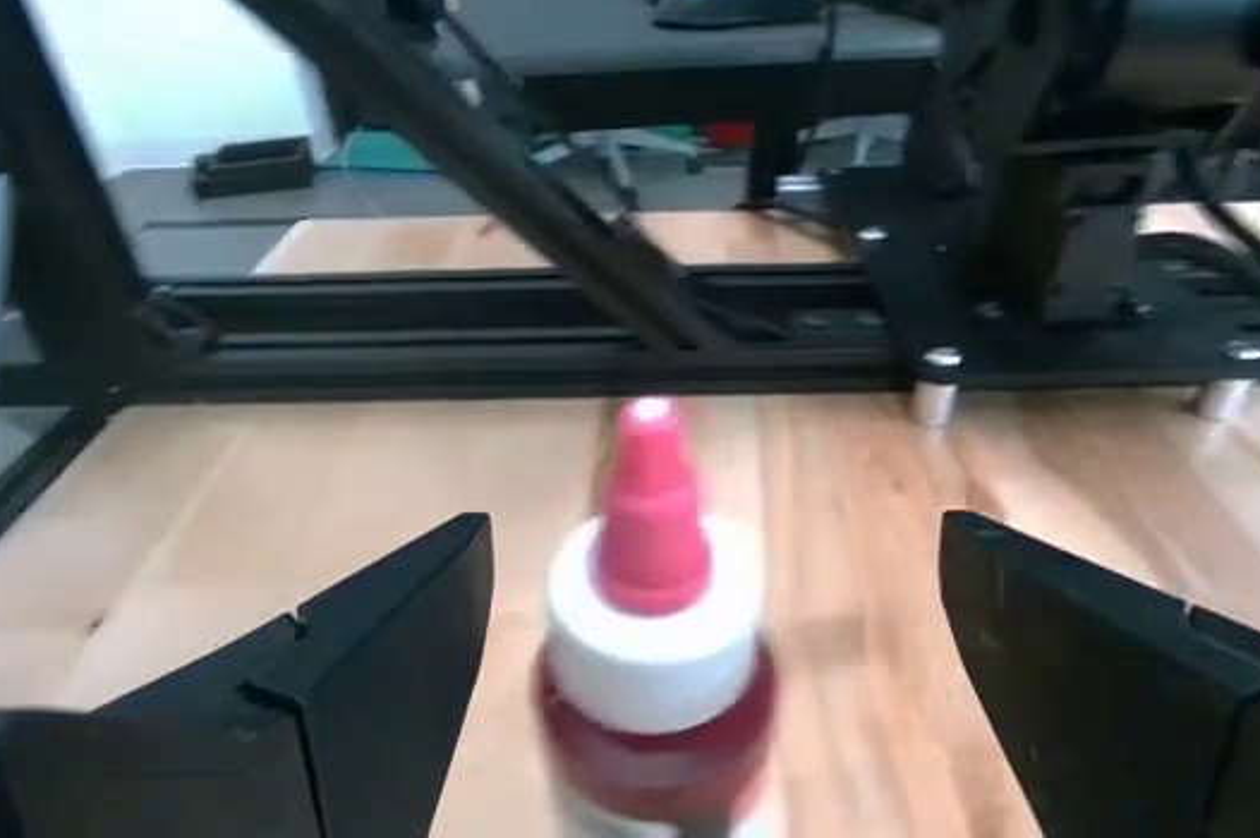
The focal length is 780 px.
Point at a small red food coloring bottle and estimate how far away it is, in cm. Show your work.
Location: (652, 671)
Edge pixels: (549, 622), (760, 615)
Apparent span = √((760 − 549)² + (622 − 615)²) = 211 px
Actual span ≈ 2.6 cm
Depth = focal length × actual span ÷ apparent span = 780 × 2.6 ÷ 211 = 9.6 cm
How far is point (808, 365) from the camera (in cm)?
28.5
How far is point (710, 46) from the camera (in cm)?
51.2
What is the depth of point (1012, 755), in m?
0.09
